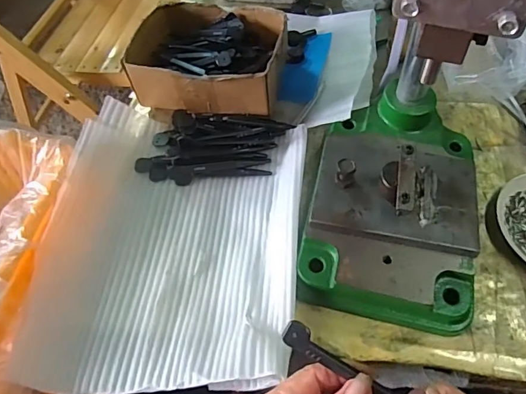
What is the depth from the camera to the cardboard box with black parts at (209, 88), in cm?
54.9
